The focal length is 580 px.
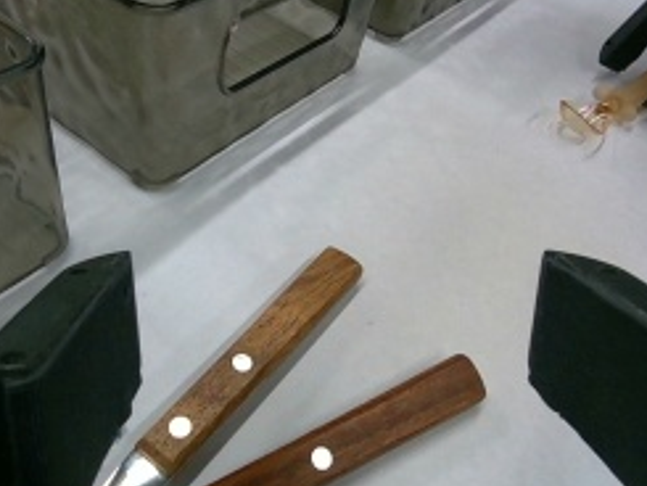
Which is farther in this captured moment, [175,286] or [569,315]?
[175,286]

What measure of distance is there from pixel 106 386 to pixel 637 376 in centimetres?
7.3

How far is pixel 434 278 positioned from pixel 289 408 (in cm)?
8.0

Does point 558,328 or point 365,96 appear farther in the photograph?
point 365,96

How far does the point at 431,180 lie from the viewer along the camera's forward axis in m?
0.26

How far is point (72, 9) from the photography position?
183 millimetres

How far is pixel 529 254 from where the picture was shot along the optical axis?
0.795ft

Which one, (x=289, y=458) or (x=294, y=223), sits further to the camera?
(x=294, y=223)

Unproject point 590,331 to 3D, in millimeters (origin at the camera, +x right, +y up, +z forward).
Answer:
(39, -13, 86)

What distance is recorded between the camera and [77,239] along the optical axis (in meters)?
0.20

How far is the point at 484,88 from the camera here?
32.5cm

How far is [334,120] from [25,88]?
0.16 metres

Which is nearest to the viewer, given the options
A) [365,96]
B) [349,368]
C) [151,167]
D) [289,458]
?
[289,458]

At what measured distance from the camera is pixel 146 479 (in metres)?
0.15

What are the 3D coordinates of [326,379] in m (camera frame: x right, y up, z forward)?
(0.001, -0.044, 0.185)

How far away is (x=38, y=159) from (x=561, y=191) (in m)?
0.23

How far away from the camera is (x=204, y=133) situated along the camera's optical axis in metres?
0.22

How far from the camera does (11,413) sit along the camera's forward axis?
0.06 m

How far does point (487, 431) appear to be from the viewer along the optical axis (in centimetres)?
18.5

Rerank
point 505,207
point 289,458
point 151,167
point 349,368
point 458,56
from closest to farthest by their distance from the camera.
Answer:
point 289,458 < point 349,368 < point 151,167 < point 505,207 < point 458,56

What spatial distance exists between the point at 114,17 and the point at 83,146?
0.07 m

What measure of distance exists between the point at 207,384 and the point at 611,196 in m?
0.22

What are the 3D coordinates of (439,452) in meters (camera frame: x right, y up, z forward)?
(0.035, -0.064, 0.177)
